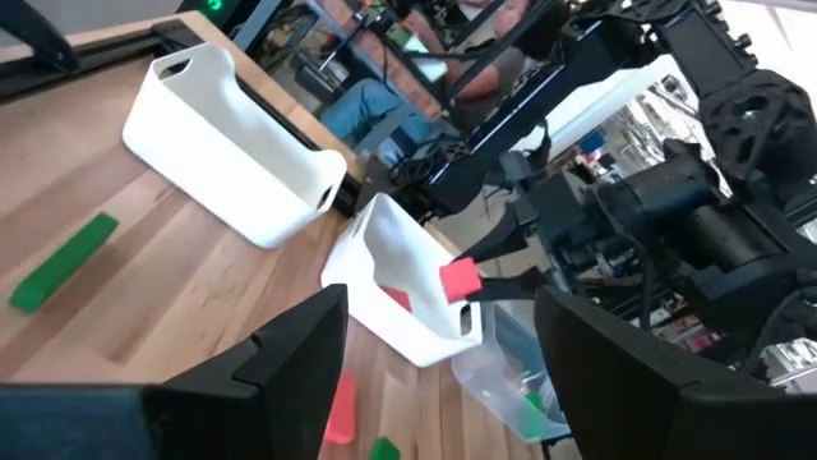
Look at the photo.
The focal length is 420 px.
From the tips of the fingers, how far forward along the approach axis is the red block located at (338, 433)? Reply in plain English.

The fingertips would draw level with the red block located at (338, 433) after a forward move of 7 inches.

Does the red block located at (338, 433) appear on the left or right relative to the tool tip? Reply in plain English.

To reach the red block located at (338, 433), the hand has to go left.

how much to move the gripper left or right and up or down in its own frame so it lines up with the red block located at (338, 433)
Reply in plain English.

The sideways and vertical offset from the gripper's axis to the red block located at (338, 433) is 3 inches to the left and 9 inches down.

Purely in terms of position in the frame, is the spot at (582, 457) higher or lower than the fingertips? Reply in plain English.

The spot at (582, 457) is lower in the frame.

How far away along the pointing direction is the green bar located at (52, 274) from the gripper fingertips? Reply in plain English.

The approach-axis offset between the TCP and the green bar located at (52, 274) is 5 inches.

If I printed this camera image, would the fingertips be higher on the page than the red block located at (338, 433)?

Yes.

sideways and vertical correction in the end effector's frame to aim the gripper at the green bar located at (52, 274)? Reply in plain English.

The alignment correction needed for the green bar located at (52, 274) in the gripper's frame is 9 inches to the left and 2 inches down.

